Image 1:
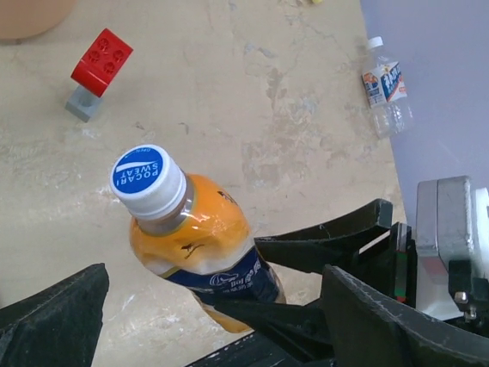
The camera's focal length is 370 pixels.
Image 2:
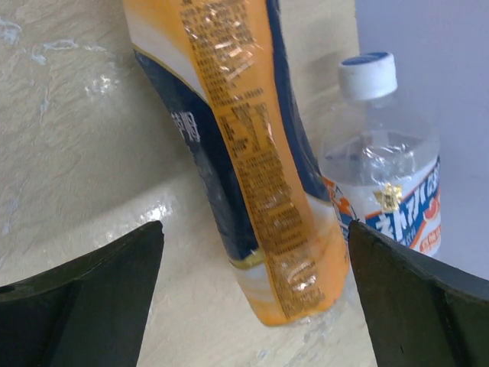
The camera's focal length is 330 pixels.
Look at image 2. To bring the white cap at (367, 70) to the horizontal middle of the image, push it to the left.
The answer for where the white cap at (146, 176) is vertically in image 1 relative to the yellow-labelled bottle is up.
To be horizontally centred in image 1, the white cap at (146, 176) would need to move right.
